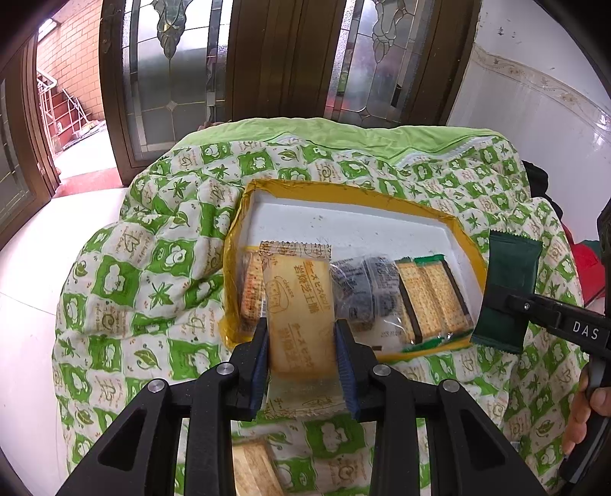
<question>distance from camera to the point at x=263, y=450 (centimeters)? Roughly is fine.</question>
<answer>13 cm</answer>
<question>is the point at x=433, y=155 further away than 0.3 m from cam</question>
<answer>Yep</answer>
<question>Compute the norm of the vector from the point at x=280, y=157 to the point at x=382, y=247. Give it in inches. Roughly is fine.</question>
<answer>7 in</answer>
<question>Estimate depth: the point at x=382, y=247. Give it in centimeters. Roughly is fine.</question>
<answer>27 cm</answer>
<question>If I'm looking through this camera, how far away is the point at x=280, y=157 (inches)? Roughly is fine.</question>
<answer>11 in</answer>
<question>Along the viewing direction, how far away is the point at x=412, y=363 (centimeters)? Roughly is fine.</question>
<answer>20 cm</answer>
